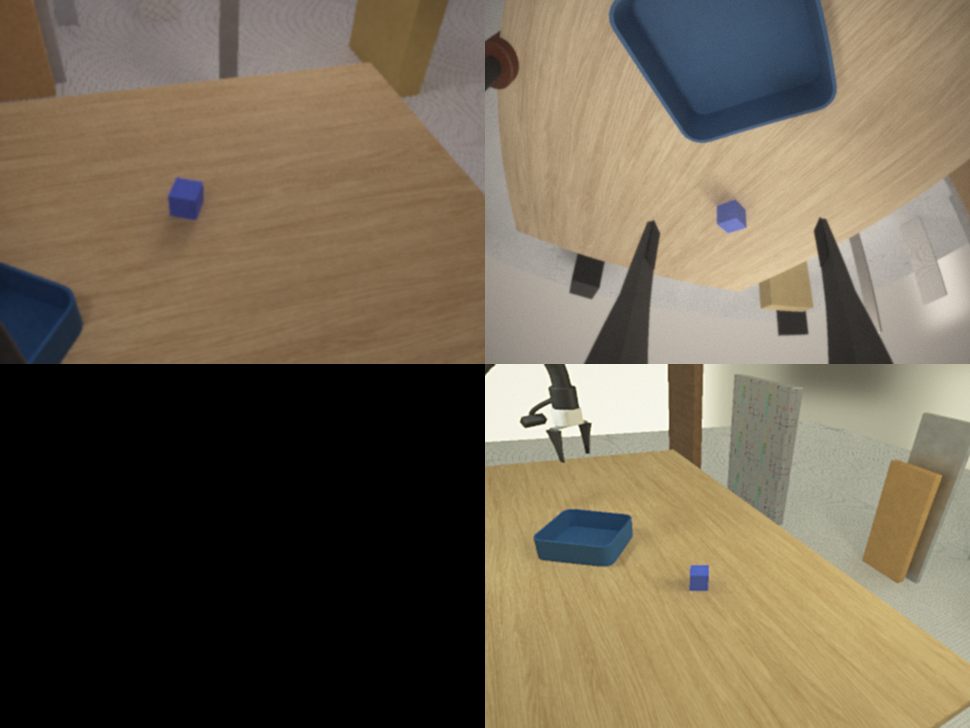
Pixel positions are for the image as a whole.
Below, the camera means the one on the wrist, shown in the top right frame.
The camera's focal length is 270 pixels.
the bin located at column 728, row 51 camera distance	0.316 m
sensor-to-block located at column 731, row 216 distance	0.548 m
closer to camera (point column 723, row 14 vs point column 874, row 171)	point column 723, row 14
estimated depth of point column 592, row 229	0.675 m
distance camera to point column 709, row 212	0.608 m
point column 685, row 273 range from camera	0.921 m
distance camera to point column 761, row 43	0.306 m
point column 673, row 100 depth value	0.331 m
